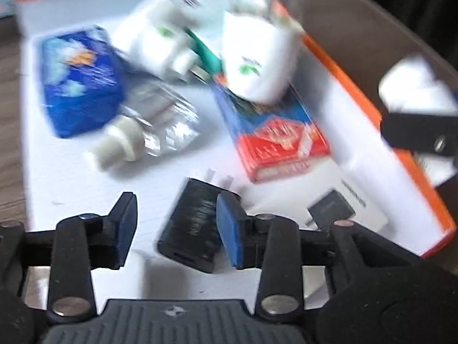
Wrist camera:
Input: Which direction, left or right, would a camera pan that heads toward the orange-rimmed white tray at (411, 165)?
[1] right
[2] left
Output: [1]
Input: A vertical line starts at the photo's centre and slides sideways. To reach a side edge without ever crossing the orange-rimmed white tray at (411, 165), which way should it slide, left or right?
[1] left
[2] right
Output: [1]
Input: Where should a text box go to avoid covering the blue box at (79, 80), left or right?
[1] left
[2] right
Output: [2]
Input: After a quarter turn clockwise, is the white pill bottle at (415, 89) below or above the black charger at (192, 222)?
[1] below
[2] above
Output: [1]
